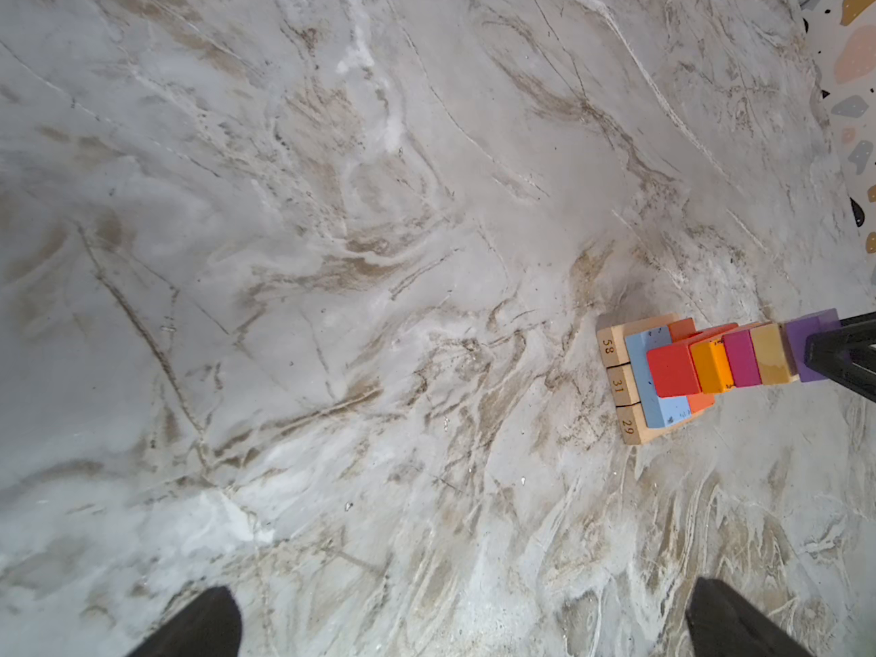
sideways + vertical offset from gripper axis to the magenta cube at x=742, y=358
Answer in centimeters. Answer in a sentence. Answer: It's 15.5cm to the right and 3.2cm down.
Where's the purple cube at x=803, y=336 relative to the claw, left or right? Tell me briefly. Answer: Hmm, right.
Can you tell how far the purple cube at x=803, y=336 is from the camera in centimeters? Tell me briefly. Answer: About 23.3cm.
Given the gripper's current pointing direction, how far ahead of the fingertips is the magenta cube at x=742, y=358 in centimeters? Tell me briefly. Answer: About 16.6cm.
